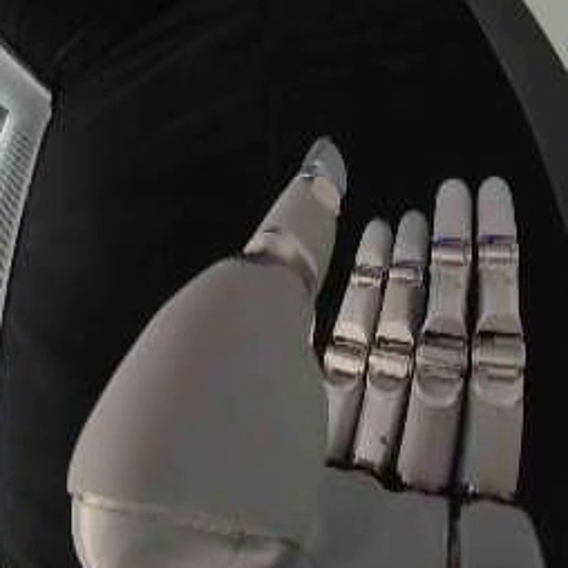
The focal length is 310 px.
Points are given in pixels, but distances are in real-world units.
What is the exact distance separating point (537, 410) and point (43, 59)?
2.138 meters

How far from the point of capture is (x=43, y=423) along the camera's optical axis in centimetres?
79.7

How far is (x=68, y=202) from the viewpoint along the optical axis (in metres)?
1.002

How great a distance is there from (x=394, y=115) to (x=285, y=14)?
488 mm

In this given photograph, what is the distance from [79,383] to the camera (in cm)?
77.5

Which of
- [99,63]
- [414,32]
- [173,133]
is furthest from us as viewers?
[99,63]

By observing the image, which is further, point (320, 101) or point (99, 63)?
point (99, 63)

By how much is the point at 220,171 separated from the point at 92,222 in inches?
20.08

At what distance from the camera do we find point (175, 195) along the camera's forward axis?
2.632ft

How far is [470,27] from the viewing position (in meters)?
0.623

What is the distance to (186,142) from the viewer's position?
0.837 metres

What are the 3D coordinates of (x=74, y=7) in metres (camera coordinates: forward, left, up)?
(0.972, 0.946, 1.008)

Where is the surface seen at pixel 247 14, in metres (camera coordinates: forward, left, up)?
(0.887, 0.127, 0.741)

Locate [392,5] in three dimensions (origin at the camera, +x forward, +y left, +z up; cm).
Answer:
(71.1, -31.3, 64.8)

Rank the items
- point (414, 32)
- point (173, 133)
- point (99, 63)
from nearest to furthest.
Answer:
point (414, 32), point (173, 133), point (99, 63)

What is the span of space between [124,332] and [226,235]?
359 millimetres

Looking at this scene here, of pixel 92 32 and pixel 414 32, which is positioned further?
pixel 92 32

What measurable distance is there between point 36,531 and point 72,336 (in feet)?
1.961

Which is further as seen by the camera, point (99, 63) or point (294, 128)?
point (99, 63)

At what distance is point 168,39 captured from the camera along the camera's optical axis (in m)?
1.015

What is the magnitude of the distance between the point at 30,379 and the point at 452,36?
5.292ft

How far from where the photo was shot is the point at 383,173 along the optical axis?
0.623 meters

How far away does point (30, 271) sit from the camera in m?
1.005
